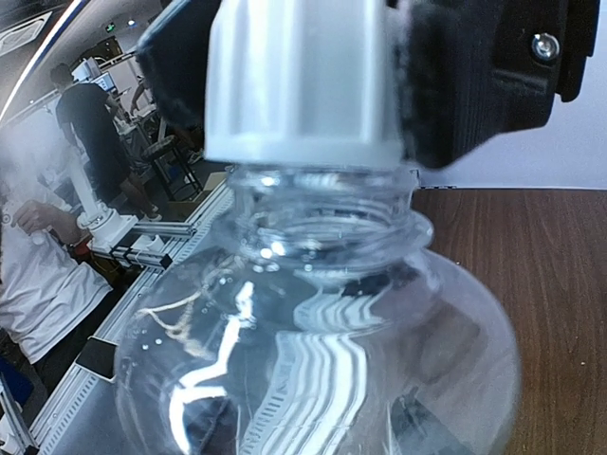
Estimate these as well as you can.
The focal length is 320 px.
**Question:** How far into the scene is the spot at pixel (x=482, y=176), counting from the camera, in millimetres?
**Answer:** Depth: 598 mm.

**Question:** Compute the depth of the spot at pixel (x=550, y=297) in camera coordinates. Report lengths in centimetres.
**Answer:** That's 35.2 cm.

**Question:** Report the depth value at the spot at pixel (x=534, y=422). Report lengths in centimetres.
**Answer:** Its depth is about 24.7 cm.

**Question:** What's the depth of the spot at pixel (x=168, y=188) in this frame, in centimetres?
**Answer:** Roughly 280.9 cm from the viewpoint.

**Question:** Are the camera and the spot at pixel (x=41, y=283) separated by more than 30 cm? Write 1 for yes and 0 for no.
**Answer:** 1

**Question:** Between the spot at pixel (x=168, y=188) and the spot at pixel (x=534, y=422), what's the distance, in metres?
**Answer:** Roughly 3.051 m.

